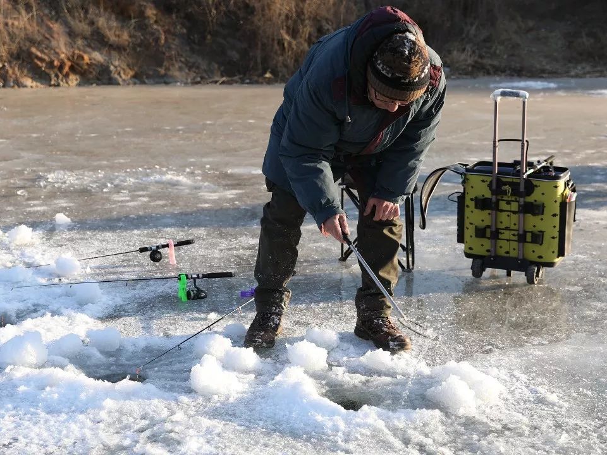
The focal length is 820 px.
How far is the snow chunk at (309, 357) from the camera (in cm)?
352.1
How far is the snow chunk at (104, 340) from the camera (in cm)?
376.8
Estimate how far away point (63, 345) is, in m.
3.678
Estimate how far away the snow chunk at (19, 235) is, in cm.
541.8
